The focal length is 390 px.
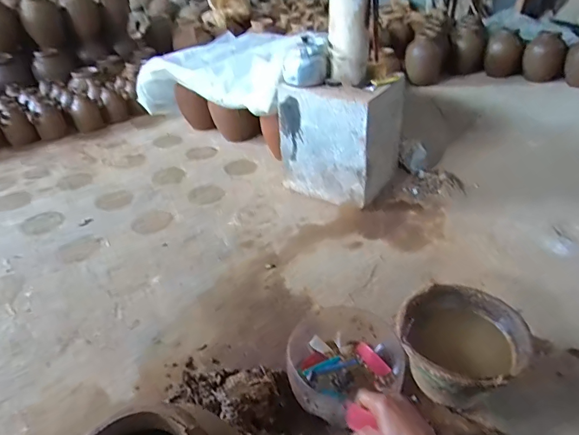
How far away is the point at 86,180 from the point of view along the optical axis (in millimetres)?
1662

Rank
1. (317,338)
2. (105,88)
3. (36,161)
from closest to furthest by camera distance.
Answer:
(317,338), (36,161), (105,88)

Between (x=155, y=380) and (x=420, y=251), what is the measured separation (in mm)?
857

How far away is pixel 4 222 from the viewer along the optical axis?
1.44 meters

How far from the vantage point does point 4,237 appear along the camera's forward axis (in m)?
1.36

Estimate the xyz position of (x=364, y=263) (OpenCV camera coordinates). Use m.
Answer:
(0.236, 0.146, 1.236)

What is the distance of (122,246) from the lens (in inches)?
50.95

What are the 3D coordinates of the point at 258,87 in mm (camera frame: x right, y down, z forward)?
(-125, -518, 1560)

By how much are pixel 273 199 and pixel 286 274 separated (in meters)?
0.43

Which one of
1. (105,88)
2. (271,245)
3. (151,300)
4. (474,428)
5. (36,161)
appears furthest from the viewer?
(105,88)

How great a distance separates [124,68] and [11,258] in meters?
1.66

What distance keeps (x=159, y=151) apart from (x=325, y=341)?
1339 mm

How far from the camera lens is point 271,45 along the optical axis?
5.982 feet

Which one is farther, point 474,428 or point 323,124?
point 323,124

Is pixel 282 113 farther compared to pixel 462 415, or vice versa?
pixel 282 113

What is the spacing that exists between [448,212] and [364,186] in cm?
32.1

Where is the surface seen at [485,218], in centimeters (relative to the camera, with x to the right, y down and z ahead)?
(70.5, 0.3, 141.1)

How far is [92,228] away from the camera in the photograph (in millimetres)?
1378

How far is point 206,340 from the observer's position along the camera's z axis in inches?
38.84

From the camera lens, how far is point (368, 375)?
2.830 feet

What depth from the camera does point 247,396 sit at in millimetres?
794

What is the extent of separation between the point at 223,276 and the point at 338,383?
48.8 centimetres

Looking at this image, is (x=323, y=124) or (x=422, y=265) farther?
(x=323, y=124)
